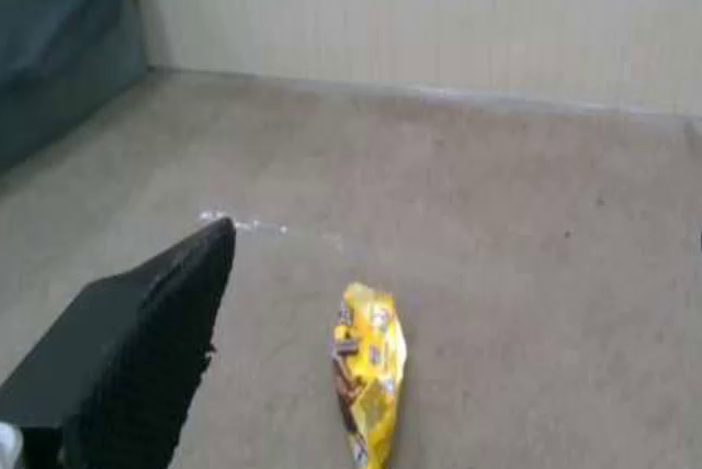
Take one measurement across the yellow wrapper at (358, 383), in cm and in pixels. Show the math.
Physical size: about 6.5 cm
Edges: (336, 382), (399, 386)
Size in the image = sqrt((399 - 336)^2 + (386 - 382)^2) = 63 px
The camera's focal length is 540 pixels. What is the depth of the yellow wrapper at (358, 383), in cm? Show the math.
Depth = focal length * physical size / size in the image = 540 * 6.5 / 63 = 55.7 cm
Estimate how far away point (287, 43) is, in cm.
116.0
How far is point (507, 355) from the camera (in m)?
0.592
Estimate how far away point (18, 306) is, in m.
0.677
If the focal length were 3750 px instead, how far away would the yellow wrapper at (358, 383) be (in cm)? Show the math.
Depth = focal length * physical size / size in the image = 3750 * 6.5 / 63 = 386.9 cm
